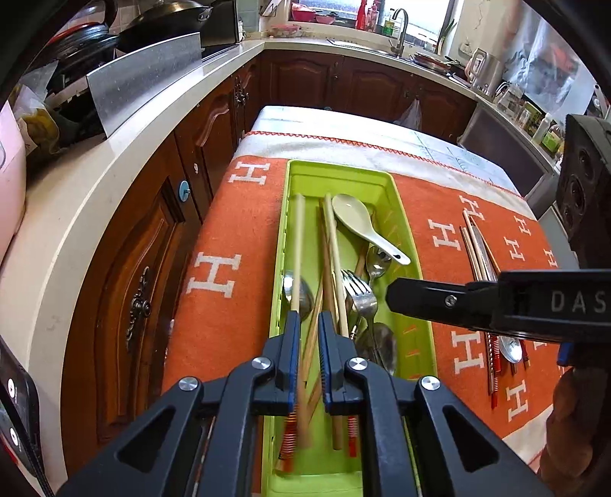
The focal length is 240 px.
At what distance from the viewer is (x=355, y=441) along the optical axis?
14.1cm

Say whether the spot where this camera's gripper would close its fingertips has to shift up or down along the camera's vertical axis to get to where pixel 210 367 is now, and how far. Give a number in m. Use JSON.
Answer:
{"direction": "down", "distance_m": 0.051}

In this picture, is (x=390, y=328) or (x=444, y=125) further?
(x=444, y=125)

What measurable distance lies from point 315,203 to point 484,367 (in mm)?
271

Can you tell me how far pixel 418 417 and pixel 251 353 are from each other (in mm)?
143

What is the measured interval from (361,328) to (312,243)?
9.8 cm

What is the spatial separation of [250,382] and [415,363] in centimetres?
14.0

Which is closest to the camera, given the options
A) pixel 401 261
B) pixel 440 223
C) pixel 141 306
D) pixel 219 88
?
pixel 401 261

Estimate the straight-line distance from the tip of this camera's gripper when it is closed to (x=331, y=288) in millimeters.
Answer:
71

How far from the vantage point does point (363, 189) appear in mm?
258

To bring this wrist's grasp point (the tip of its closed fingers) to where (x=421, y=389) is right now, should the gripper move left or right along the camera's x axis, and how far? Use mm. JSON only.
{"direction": "right", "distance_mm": 39}

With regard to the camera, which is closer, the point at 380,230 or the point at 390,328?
the point at 390,328

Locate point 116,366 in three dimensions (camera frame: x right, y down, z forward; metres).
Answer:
(-0.210, 0.119, 0.179)

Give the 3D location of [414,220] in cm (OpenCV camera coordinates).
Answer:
(14.2, -5.1, 27.4)

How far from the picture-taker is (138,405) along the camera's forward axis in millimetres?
200

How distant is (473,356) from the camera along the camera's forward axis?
0.605 feet

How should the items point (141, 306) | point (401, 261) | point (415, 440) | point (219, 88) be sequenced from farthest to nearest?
point (219, 88) > point (141, 306) > point (401, 261) > point (415, 440)

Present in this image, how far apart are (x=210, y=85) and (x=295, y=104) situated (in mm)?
766

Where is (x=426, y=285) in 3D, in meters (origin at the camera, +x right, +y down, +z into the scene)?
(0.060, 0.012, 0.104)

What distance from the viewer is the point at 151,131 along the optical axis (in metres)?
0.19

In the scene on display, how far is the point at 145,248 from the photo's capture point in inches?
10.36

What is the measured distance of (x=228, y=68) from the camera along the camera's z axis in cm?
37.8

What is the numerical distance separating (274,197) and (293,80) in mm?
933

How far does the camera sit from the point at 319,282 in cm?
21.0

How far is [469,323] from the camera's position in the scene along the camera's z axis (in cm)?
7.3

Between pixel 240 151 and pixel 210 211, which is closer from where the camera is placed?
pixel 210 211

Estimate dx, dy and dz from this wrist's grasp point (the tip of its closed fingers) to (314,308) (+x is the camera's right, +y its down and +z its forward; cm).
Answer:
(0.9, 0.6, 6.3)
